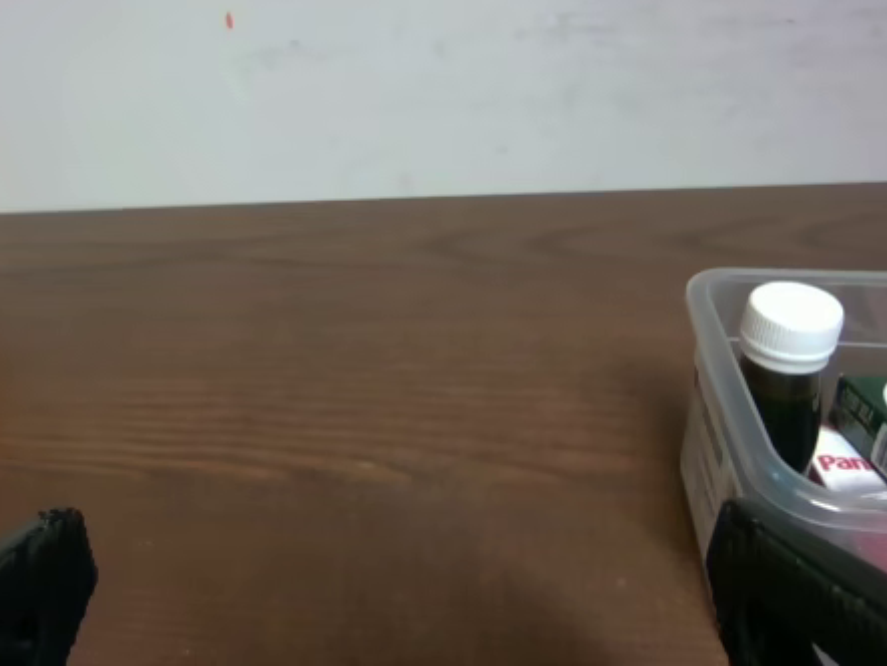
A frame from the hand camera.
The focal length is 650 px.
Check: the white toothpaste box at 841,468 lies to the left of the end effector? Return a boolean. false
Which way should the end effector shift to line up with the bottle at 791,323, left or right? right
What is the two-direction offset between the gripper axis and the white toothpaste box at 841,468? right by 18.2 cm and down by 9.9 cm
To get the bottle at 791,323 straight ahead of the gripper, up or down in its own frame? down
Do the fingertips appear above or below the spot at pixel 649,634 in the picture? above
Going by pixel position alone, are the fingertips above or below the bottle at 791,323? below
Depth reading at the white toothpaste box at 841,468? approximately 25.7 cm
